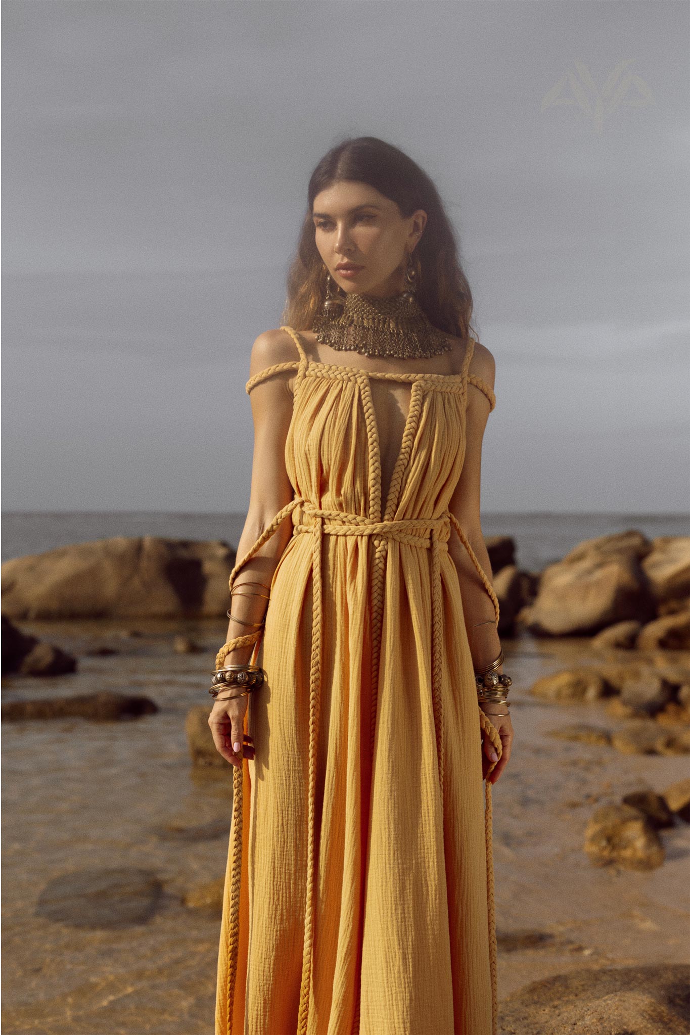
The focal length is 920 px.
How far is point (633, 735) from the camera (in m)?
6.94
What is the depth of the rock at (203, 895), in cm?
459.4
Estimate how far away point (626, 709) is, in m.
7.88
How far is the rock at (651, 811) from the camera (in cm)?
534.4
